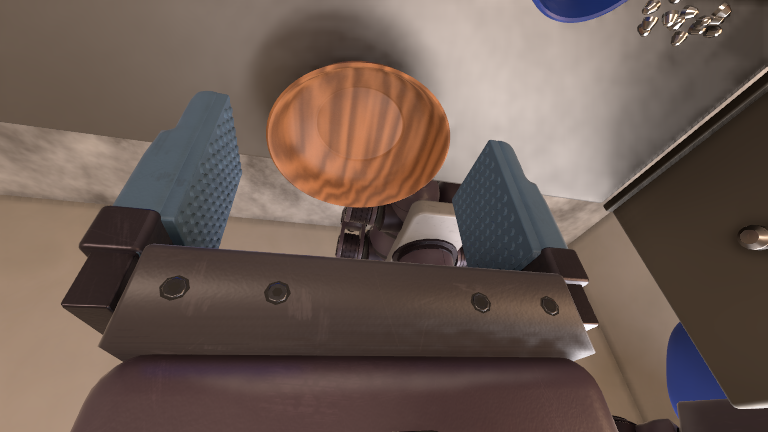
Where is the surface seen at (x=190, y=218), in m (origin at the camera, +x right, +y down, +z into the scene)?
(-0.051, 0.001, 0.082)

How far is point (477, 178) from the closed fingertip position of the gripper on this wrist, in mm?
48

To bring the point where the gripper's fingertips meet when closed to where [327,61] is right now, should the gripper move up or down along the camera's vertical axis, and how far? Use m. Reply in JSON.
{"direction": "up", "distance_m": 0.133}

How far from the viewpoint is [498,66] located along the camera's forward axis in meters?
0.335

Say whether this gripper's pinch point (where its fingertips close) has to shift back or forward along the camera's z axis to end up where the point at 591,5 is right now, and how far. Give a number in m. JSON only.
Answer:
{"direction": "forward", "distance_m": 0.087}

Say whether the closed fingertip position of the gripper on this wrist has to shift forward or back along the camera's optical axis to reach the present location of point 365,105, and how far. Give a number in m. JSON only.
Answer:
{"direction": "forward", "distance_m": 0.227}

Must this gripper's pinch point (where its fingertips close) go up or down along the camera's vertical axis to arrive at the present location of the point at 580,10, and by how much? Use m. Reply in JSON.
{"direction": "up", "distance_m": 0.117}

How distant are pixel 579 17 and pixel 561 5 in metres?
0.020

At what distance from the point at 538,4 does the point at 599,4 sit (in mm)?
48

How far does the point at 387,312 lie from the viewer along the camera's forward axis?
6.4cm

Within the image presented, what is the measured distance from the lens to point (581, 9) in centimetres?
21.7

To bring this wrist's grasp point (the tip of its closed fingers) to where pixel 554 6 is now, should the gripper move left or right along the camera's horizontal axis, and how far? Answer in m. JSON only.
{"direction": "right", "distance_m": 0.128}

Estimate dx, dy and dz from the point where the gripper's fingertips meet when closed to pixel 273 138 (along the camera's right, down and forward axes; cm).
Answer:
(-10.9, -5.9, 20.9)

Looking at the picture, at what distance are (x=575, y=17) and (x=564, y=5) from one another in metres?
0.018

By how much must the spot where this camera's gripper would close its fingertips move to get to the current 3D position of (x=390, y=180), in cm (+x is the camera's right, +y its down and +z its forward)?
(1.8, -2.4, 30.0)

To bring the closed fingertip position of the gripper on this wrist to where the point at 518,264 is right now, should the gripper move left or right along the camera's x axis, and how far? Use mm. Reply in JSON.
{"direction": "right", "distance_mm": 51}

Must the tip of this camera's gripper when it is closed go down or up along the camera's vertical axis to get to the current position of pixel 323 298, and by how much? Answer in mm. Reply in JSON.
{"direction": "down", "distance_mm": 40}

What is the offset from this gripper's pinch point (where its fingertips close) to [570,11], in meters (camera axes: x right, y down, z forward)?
(0.137, -0.116, 0.088)

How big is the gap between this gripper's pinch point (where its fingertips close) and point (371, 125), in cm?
26.3

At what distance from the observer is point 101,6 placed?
0.274 metres
